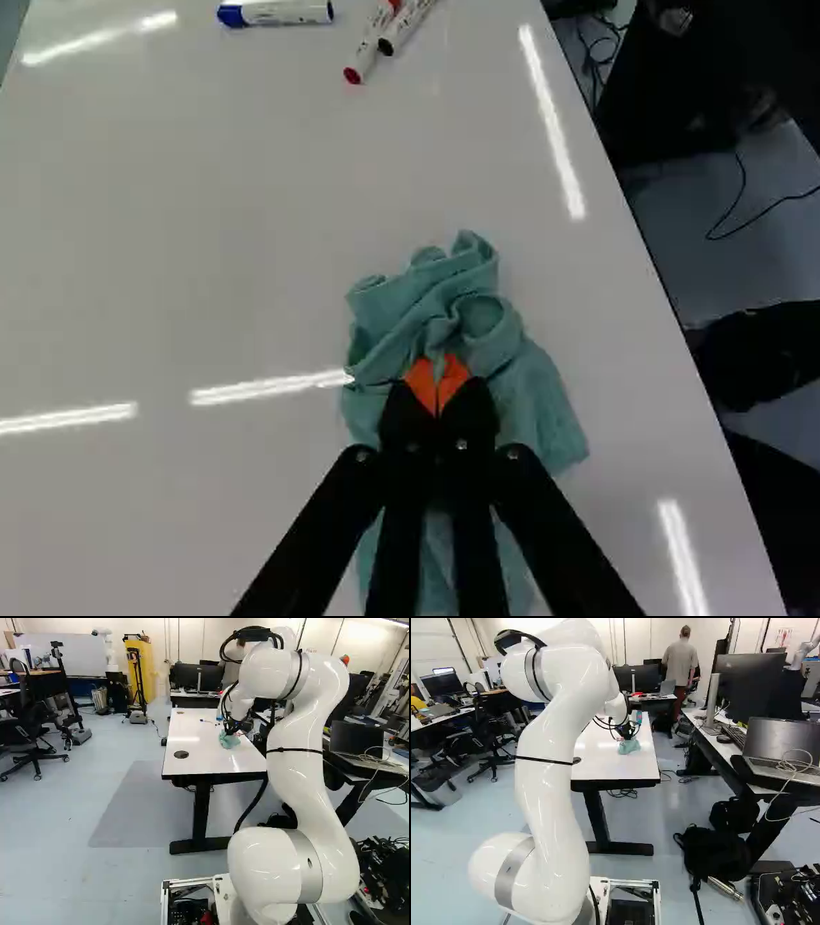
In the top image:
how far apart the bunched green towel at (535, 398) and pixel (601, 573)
4 inches
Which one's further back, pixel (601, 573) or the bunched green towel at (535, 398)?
The bunched green towel at (535, 398)
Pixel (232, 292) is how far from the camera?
10 inches
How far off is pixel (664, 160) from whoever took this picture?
43 inches
